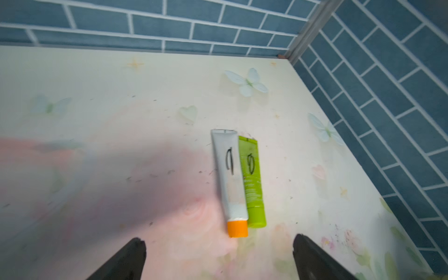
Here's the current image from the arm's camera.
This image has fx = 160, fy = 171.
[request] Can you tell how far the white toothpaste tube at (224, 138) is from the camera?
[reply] 27.4 cm
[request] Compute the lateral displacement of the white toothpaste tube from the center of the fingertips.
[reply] 0.9 cm right
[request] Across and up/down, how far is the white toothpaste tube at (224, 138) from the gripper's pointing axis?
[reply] 0.9 cm right, then 2.1 cm down
